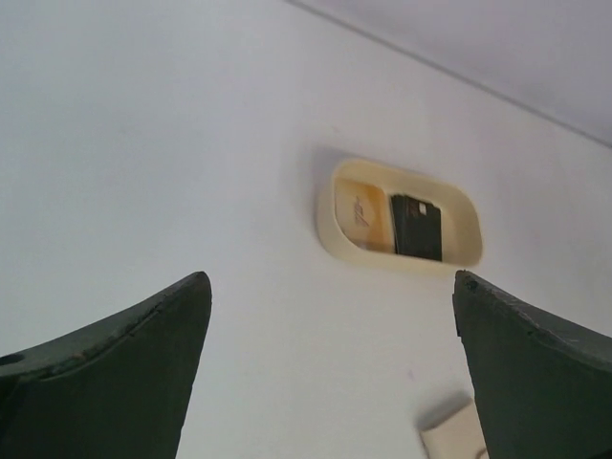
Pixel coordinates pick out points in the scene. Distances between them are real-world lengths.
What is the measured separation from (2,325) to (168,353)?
0.237m

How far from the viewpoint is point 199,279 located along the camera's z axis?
0.457 ft

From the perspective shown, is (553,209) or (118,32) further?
(553,209)

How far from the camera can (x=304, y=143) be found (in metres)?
0.445

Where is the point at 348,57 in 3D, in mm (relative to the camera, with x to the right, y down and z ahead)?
(56, -222, 528)

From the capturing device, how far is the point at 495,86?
0.634 meters

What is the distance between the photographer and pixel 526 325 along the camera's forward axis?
9.1 cm

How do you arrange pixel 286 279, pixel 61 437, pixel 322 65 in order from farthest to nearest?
pixel 322 65 → pixel 286 279 → pixel 61 437

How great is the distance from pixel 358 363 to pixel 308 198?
0.168 metres

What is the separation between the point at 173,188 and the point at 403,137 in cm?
29.4

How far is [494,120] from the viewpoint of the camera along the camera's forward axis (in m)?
0.620

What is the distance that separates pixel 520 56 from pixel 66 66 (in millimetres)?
576

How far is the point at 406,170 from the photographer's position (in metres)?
0.496

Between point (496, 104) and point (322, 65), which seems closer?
point (322, 65)

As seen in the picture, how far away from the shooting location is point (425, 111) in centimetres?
55.4

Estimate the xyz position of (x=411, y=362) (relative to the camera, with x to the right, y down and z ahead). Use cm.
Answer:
(10.5, 13.2, 39.7)

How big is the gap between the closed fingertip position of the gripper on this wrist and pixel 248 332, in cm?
21.6

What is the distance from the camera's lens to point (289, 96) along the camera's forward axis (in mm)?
462

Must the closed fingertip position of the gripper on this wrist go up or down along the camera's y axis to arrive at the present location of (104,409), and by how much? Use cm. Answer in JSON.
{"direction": "down", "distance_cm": 1.7}

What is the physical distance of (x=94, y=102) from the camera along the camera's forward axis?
36.7 cm

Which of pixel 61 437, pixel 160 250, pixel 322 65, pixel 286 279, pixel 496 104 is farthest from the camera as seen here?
pixel 496 104

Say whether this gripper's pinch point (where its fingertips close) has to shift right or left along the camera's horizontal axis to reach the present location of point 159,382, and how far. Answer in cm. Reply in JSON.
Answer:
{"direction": "left", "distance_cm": 4.7}

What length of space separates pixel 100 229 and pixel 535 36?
592 millimetres

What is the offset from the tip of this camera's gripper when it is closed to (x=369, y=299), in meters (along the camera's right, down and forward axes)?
(0.054, 0.052, 0.257)

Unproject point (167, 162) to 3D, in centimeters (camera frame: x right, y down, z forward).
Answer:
(-12.2, -6.0, 37.3)

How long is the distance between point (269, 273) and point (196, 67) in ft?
0.735

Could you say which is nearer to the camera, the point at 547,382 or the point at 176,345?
the point at 547,382
